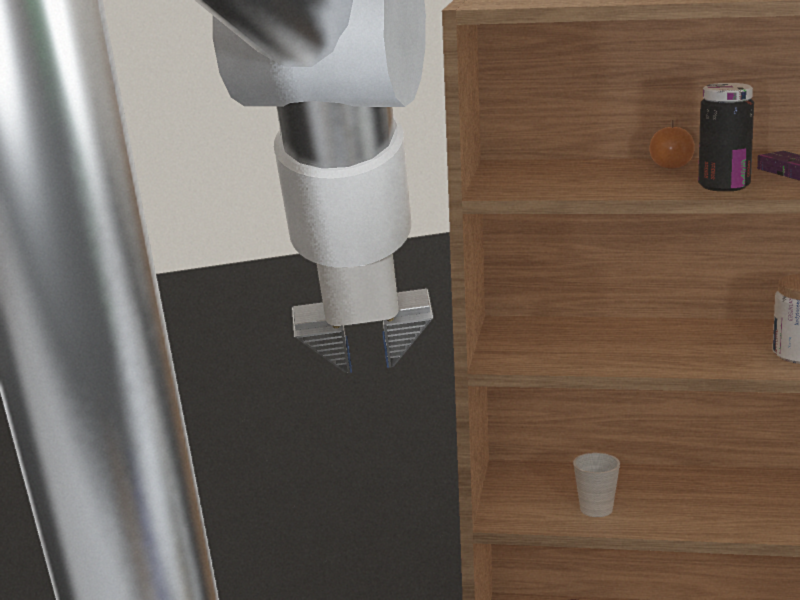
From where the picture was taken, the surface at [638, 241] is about 1.91 m away.
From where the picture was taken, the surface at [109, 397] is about 0.46 m away.
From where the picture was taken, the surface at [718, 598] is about 2.09 m away.
